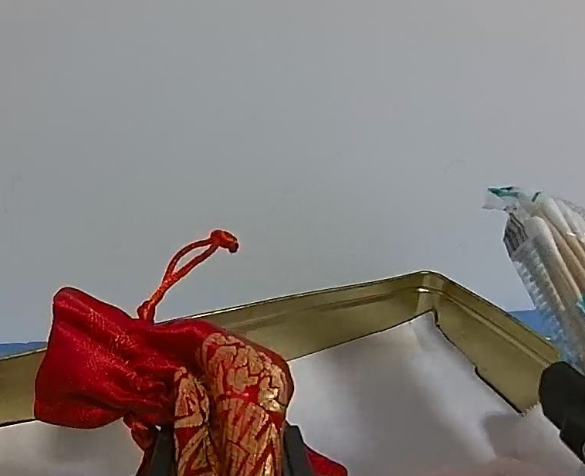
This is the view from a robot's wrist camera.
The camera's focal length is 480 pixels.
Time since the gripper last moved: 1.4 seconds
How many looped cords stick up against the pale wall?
Just one

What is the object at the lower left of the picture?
It is a red fabric pouch with a gold pattern.

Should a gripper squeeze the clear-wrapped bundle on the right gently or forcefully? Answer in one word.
Gently

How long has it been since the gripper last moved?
It has been 1.4 seconds since the gripper last moved.

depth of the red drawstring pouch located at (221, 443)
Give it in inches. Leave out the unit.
3.5

